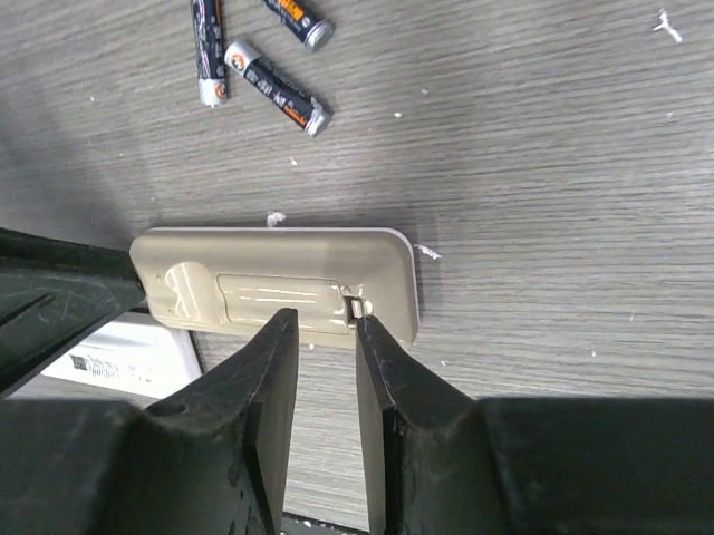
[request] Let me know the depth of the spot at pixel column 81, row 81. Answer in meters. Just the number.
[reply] 0.203
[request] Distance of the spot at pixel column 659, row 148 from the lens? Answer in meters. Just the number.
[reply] 0.143
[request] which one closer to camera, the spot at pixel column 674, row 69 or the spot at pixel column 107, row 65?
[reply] spot at pixel column 674, row 69
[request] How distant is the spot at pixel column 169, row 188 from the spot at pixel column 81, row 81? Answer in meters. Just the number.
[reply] 0.058
